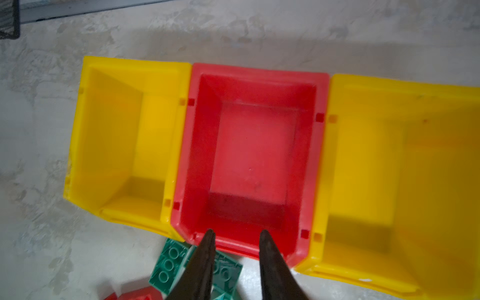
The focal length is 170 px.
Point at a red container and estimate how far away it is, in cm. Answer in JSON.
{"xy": [254, 131], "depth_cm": 21.4}
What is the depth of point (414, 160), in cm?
17.9
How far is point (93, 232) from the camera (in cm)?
25.8
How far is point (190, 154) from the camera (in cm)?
15.4
